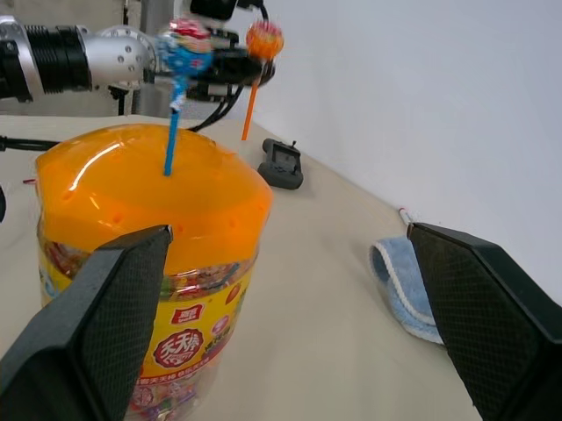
What distance is point (255,179) from the camera at, in centimeters? Round it.
=> 22 centimetres.
Guess how far point (208,317) is from the lens. Answer in centimeters. Round it.
=> 19 centimetres.
Estimate the distance from the camera to point (253,228). Answer in centimeters. Round it.
=> 19 centimetres.
What distance is point (233,310) from the camera at, in centimeters? Round it.
=> 21 centimetres.
What's the length of the vector from point (255,179) to point (336,269), in centimeters? Round it.
=> 30 centimetres.
